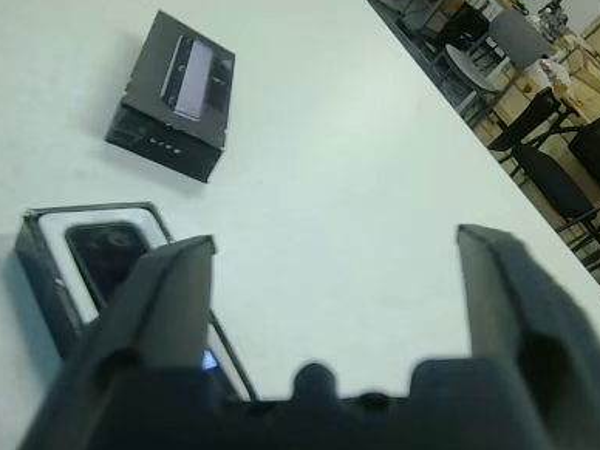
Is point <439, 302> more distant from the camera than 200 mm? yes
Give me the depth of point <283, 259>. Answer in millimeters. 258
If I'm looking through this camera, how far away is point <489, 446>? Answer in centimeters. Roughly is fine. 5
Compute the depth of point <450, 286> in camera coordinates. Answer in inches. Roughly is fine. 13
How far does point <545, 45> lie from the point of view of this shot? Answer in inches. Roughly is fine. 104
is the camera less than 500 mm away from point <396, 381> yes
